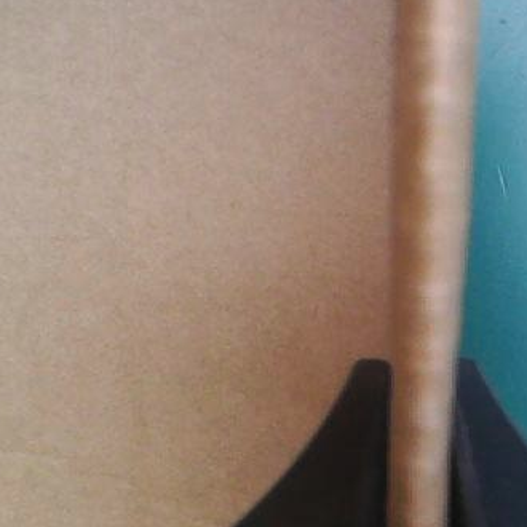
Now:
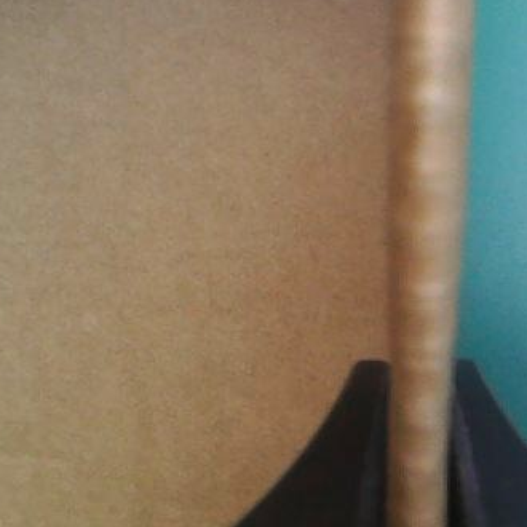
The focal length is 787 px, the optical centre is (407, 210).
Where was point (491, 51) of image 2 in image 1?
out of view
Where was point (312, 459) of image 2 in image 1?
on the gripper
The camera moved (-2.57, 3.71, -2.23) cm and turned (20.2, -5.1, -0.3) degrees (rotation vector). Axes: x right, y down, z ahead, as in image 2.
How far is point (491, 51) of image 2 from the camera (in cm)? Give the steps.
Same point in image 1: out of view, so can't triangulate
Depth ≈ 34.2 cm
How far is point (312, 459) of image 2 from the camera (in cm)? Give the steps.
Same point in image 1: it moves with the camera, so can't triangulate
Depth ≈ 8.9 cm
